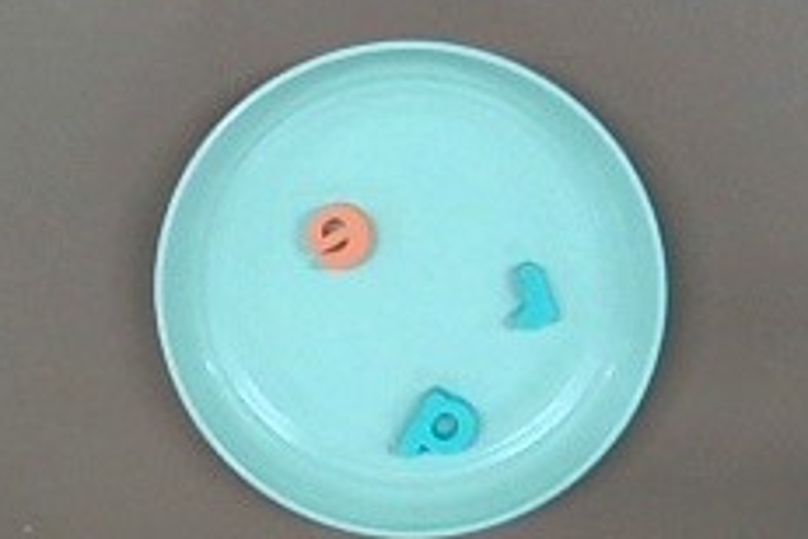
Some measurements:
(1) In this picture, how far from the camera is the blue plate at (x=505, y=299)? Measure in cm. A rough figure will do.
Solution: 54 cm.
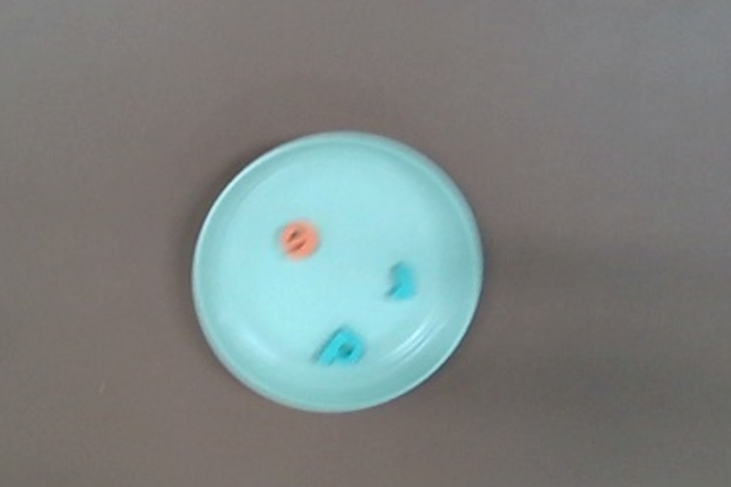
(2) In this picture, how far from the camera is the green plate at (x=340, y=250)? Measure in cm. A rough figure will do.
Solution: 54 cm.
